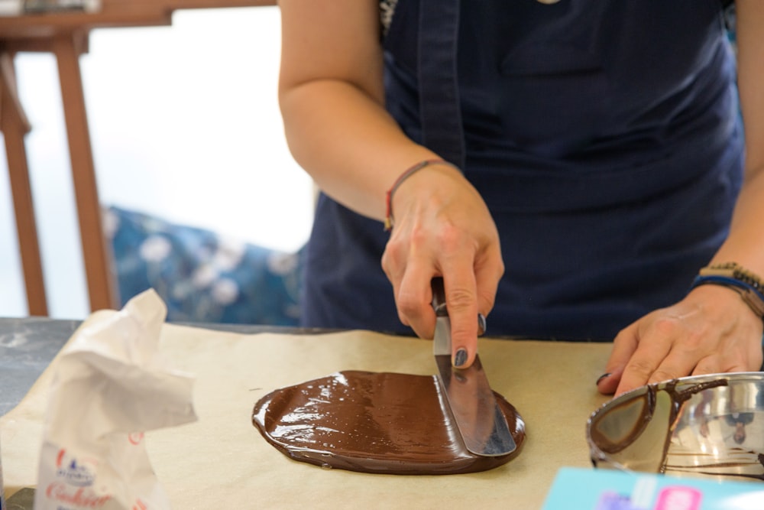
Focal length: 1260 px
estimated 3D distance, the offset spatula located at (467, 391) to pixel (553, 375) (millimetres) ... 113
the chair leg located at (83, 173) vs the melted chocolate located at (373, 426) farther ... chair leg
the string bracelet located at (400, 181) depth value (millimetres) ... 1087
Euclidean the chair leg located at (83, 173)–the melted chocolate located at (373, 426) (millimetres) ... 1228
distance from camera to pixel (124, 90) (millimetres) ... 2258
